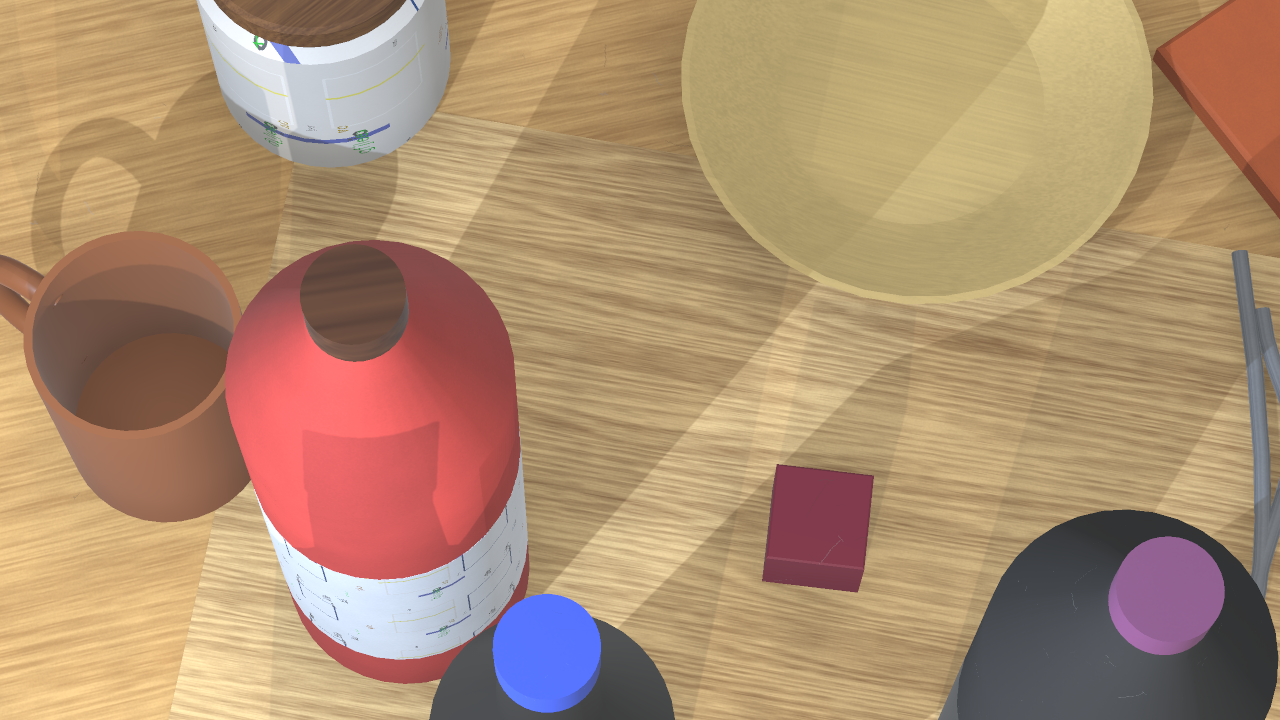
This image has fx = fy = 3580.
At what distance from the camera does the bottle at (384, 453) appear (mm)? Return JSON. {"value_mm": 1055}
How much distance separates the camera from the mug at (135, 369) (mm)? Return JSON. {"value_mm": 1325}
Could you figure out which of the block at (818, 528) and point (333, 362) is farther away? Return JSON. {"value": "block at (818, 528)"}
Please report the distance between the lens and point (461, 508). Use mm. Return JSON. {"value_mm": 1100}
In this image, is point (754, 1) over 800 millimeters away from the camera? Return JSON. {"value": true}
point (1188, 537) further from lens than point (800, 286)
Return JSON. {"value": false}
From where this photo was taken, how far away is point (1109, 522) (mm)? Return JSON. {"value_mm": 1061}
